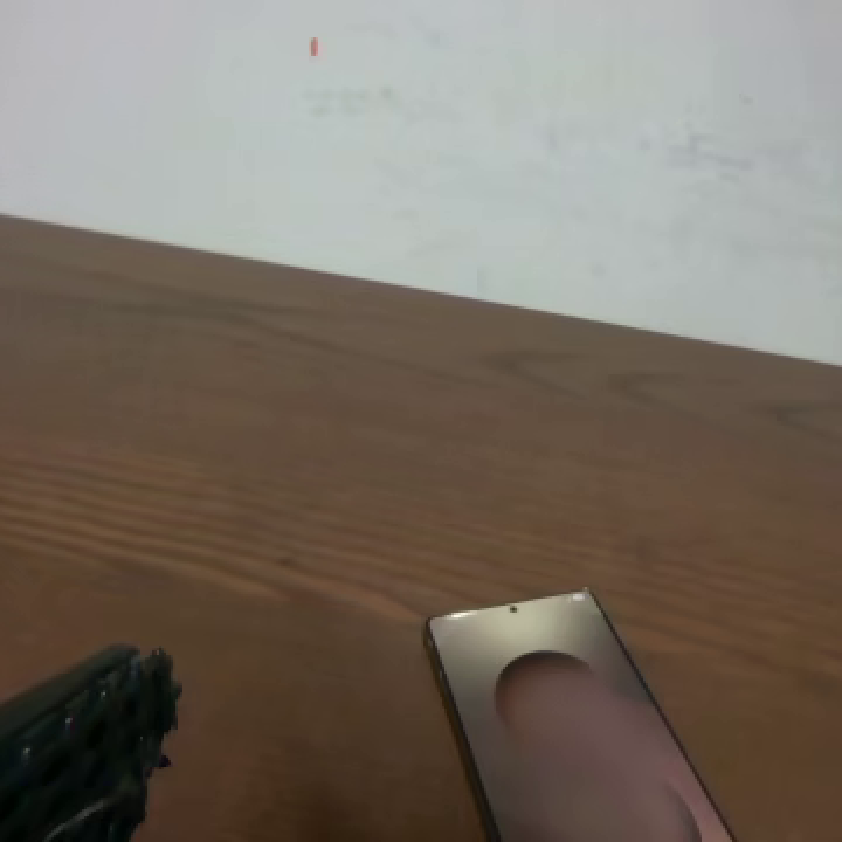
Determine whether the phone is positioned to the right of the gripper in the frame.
yes
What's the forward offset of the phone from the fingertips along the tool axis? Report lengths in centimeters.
12.2 cm
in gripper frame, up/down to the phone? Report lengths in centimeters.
15.8 cm down
